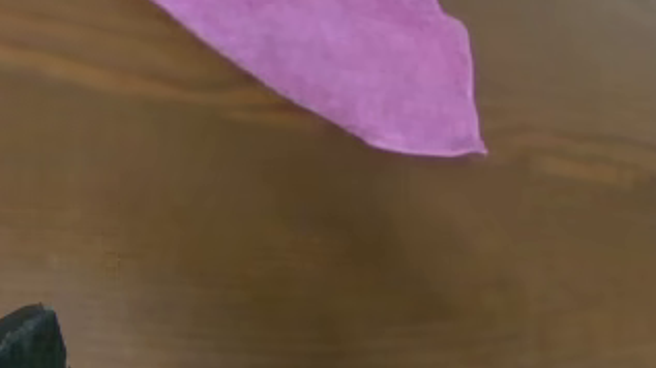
* **depth to the spot at pixel (522,255):** 43.4 cm
* **depth to the spot at pixel (503,120):** 49.4 cm
* **depth to the spot at pixel (143,170):** 37.1 cm
* **depth to the spot at pixel (344,145):** 42.7 cm
